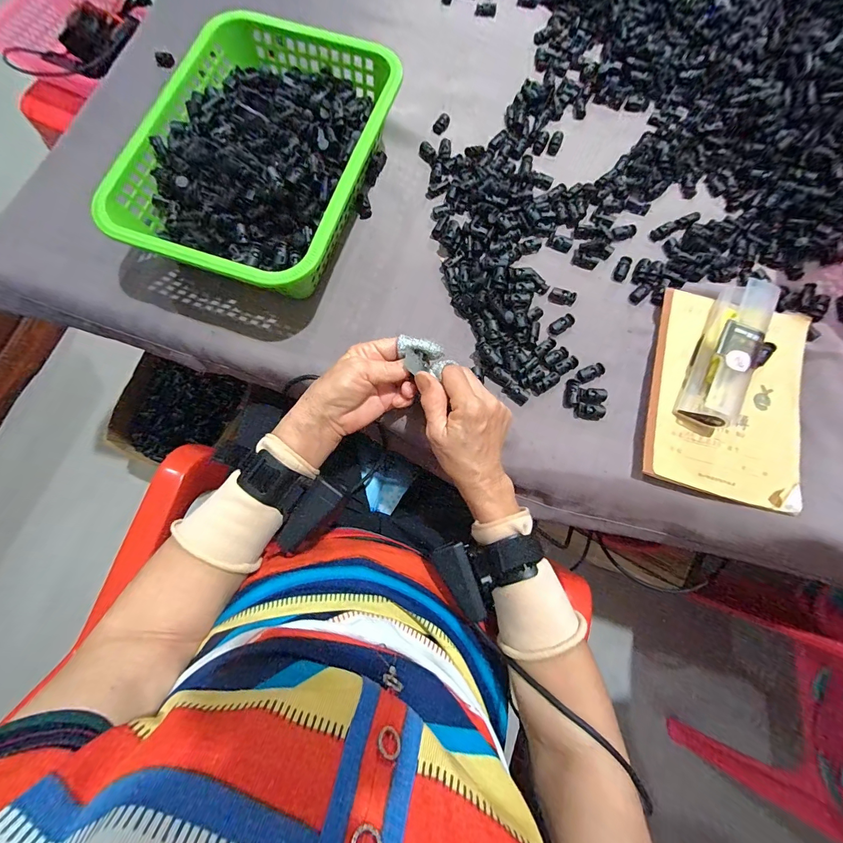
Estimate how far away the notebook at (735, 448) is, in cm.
37.2
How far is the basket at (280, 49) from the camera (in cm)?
39.9
